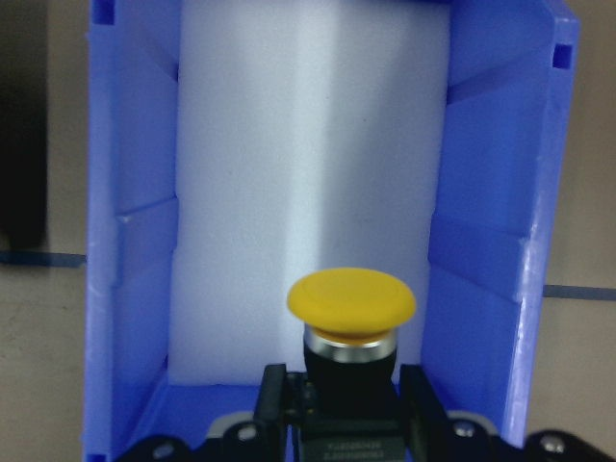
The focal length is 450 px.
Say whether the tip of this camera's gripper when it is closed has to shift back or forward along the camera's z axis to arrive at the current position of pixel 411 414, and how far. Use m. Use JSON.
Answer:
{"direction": "back", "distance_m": 0.023}

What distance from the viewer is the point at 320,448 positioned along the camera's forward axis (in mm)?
131

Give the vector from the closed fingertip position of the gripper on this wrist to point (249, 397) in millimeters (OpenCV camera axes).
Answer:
(-51, 52, 134)

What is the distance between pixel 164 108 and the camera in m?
0.248

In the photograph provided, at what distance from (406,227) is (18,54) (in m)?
0.285

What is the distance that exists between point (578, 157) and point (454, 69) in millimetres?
130

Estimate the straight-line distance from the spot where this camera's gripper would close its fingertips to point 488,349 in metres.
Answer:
0.110

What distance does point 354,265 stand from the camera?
305 millimetres

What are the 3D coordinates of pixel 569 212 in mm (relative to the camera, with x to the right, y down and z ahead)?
(198, -14, 342)

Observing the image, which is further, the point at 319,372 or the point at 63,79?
the point at 63,79

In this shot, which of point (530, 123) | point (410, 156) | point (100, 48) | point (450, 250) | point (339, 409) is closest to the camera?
point (339, 409)

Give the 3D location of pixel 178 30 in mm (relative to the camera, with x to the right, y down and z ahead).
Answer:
(-79, -121, 269)

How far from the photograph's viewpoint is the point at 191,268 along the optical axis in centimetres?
29.2

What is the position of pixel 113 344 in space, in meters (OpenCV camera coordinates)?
(-0.085, 0.049, 0.193)

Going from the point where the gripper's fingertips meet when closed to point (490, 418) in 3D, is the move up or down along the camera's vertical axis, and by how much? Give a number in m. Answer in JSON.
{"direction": "down", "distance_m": 0.038}

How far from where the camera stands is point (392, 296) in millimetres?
143

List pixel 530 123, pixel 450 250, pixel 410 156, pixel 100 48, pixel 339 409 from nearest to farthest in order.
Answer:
1. pixel 339 409
2. pixel 100 48
3. pixel 530 123
4. pixel 450 250
5. pixel 410 156

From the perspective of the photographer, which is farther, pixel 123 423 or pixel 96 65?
pixel 123 423

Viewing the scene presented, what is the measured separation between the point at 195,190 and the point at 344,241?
0.337ft

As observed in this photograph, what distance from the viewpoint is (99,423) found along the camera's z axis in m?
0.193

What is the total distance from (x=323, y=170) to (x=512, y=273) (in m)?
0.134

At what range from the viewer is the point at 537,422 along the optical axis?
36.4cm

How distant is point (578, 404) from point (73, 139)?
0.439m

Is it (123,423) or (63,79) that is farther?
(63,79)

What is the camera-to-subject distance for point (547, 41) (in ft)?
0.651

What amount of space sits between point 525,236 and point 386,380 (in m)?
0.111

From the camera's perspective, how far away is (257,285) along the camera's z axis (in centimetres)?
29.9
